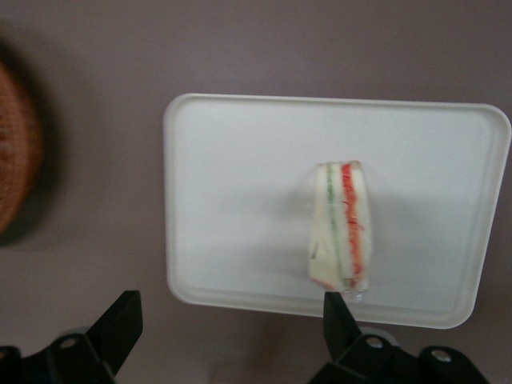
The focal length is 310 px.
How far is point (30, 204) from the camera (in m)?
0.42
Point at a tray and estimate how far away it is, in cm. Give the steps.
Pixel: (232, 184)
Edges: (165, 205), (492, 217)
Size in the image = √((492 - 165)² + (217 - 205)²) = 327 px
Real size ≈ 39.0 cm
Distance = focal length × real size / size in the image = 310 × 39.0 / 327 = 37.0 cm
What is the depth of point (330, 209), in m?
0.37
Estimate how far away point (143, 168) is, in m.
0.39
